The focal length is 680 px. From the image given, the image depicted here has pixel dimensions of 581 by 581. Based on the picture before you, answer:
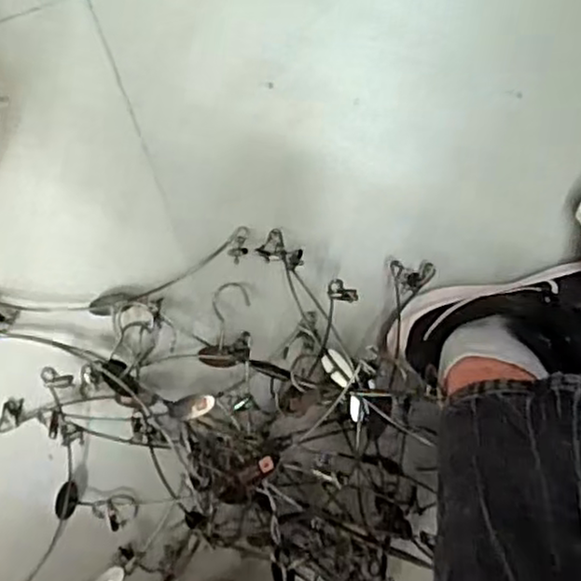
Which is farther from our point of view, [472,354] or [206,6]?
[206,6]

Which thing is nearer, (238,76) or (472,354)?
(472,354)

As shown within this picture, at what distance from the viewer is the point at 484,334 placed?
581mm

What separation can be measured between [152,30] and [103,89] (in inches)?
2.91

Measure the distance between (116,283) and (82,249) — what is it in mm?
46

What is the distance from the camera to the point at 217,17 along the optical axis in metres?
0.625

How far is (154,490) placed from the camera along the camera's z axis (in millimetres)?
721

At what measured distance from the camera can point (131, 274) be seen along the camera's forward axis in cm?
67.4

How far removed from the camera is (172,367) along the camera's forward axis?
692mm

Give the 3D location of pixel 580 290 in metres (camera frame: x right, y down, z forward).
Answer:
(0.264, -0.001, 0.623)

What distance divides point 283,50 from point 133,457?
0.429 metres

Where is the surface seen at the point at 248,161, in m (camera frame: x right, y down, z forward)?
(-0.041, -0.126, 0.657)

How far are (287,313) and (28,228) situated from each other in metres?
0.263

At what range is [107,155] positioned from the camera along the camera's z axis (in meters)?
0.654

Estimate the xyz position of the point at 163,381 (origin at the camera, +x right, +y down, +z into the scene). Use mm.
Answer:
(-124, 87, 691)

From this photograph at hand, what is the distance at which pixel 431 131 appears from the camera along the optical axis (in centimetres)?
65.6

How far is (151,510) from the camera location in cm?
72.3

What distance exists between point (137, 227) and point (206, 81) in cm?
15.6

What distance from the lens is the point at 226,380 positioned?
698 mm

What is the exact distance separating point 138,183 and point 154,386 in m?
0.199
